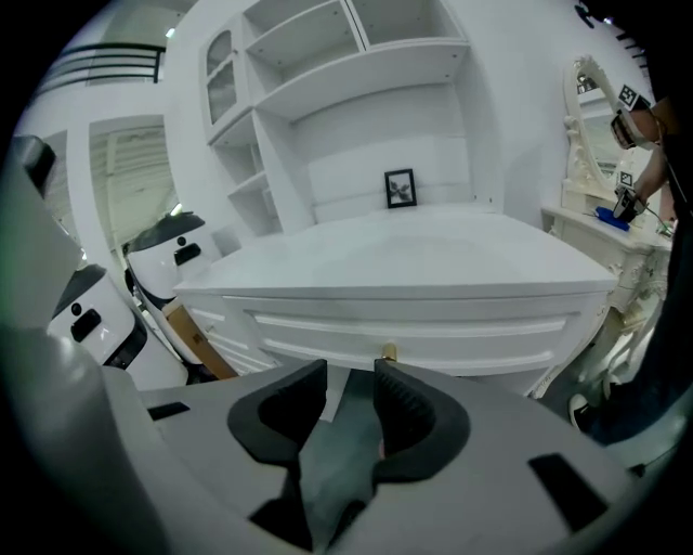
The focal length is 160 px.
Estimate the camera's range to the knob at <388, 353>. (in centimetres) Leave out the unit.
18.8

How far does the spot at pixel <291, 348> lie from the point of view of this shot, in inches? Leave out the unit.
10.7

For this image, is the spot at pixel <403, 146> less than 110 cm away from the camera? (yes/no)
Yes

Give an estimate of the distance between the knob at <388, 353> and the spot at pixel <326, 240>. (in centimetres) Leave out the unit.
30.2

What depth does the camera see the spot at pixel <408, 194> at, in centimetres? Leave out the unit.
60.0

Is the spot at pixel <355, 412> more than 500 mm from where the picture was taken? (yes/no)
Yes

